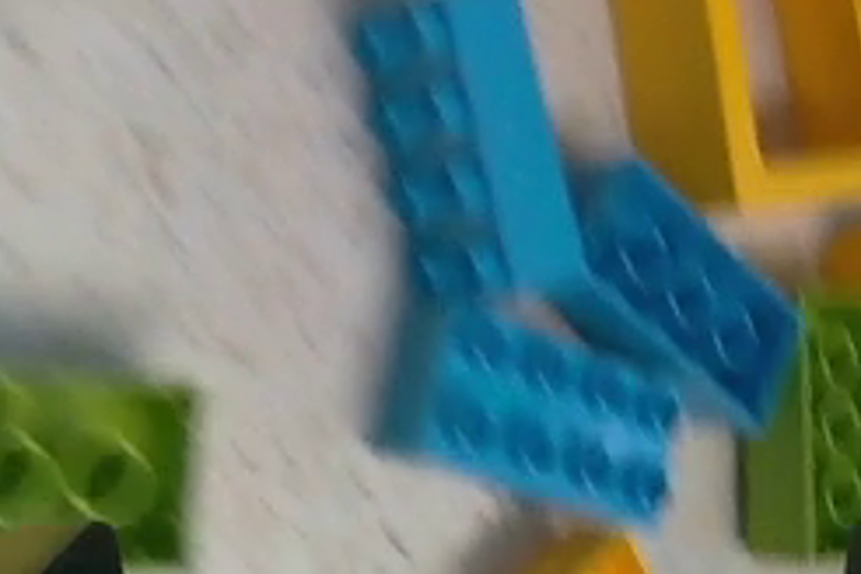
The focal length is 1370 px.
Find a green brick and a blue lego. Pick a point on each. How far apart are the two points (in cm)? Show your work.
Green brick: pixel (813, 474), depth ~ 32.4 cm
Blue lego: pixel (481, 190), depth ~ 26.4 cm
Gap across the image ~ 10.7 cm
Depth gap = 32.4 - 26.4 = 6.0 cm
Total distance = sqrt(gap across the image**2 + depth gap**2) = sqrt(10.7**2 + 6.0**2) = 12.3 cm
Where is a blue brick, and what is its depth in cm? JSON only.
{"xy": [666, 299], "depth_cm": 29.9}
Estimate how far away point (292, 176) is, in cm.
27.3
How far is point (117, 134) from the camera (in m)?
0.253
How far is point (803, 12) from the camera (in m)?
0.357
